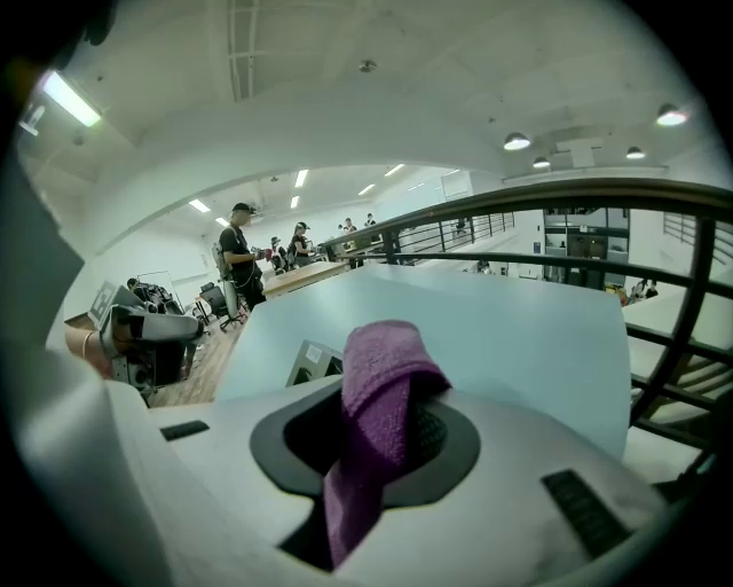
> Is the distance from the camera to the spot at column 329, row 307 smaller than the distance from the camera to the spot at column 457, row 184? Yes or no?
Yes.
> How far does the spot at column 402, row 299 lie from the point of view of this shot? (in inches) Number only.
21
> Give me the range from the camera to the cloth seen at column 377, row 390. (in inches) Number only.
3
